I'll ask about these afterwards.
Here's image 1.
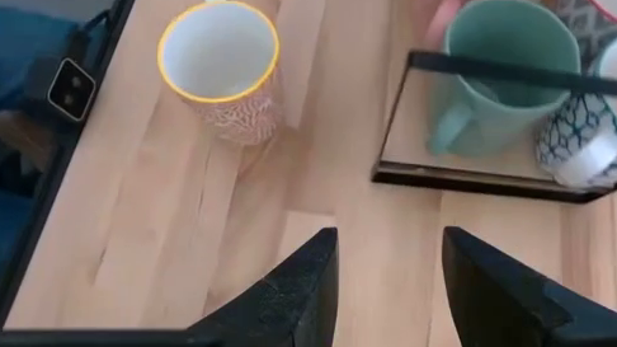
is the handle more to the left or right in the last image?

right

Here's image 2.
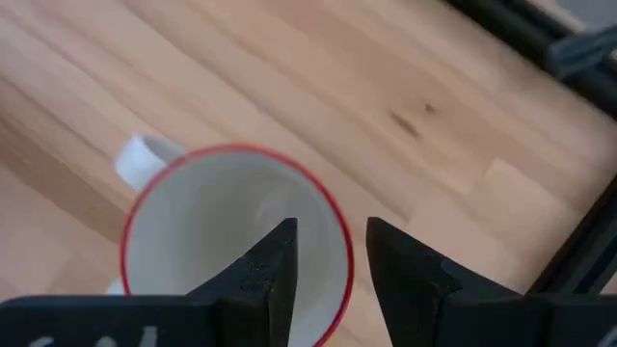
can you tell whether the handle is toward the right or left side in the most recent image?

left

